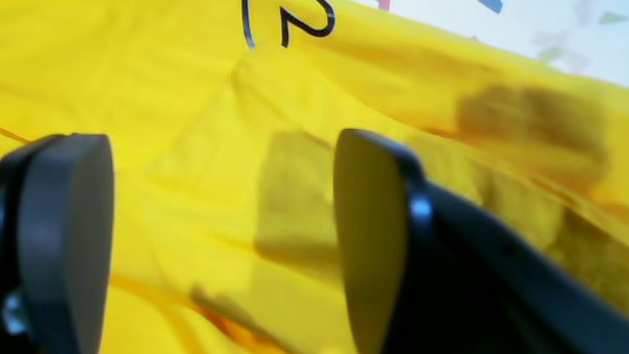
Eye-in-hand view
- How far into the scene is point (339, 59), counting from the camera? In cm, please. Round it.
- It's 25 centimetres away.
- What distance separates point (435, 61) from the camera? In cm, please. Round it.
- The camera is 25 centimetres from point (435, 61).
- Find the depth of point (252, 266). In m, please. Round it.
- 0.24 metres.
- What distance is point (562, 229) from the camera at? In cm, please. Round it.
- Maybe 23 centimetres.
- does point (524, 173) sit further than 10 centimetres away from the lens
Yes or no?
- yes
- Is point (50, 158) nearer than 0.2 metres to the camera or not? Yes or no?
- yes
